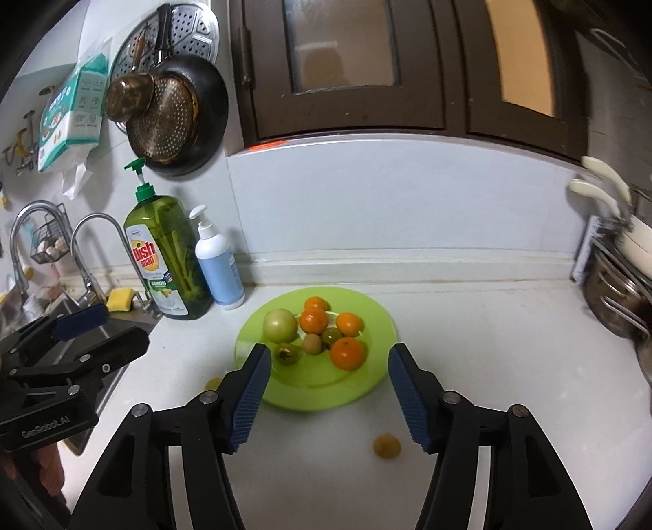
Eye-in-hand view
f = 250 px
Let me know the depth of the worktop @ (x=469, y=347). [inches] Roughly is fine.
12 inches

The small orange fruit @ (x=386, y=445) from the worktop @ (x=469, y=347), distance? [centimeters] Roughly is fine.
19 centimeters

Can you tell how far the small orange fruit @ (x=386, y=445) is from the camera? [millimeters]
199 millimeters

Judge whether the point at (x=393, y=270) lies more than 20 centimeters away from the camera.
yes

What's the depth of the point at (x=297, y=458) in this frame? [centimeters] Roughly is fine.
21 centimeters

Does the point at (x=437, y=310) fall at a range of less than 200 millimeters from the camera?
no

